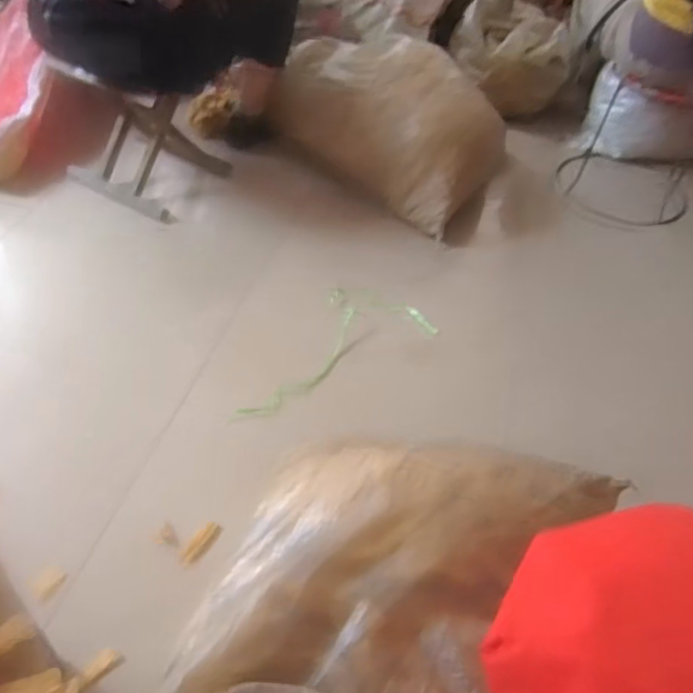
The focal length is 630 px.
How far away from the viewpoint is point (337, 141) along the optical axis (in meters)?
1.653

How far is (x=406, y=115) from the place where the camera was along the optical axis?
59.11 inches

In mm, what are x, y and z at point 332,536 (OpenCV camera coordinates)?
(-18, 232, 742)

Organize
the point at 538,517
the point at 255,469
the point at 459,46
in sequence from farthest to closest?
the point at 459,46 → the point at 255,469 → the point at 538,517

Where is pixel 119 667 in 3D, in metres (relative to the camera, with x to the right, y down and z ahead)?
(-0.317, 0.448, 0.802)

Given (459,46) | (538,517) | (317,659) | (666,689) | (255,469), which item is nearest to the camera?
(666,689)

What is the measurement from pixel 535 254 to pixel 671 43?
0.485 metres

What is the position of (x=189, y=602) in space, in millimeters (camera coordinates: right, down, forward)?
(-233, 381, 877)

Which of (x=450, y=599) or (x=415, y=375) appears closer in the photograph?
(x=450, y=599)

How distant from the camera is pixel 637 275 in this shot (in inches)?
62.09

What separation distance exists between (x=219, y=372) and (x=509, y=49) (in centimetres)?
122.3

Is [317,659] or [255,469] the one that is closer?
[317,659]

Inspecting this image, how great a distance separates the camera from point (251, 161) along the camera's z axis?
5.603ft

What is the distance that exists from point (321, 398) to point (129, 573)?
475 mm

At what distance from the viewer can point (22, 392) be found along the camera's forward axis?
1198mm

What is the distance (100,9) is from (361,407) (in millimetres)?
916

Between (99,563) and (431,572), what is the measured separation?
0.502m

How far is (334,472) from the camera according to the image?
85.6 centimetres

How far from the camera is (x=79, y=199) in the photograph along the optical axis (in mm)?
1551

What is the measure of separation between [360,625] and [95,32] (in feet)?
4.052

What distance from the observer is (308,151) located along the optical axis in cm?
172.7

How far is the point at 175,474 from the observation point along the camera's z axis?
1028 millimetres

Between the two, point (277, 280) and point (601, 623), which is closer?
point (601, 623)
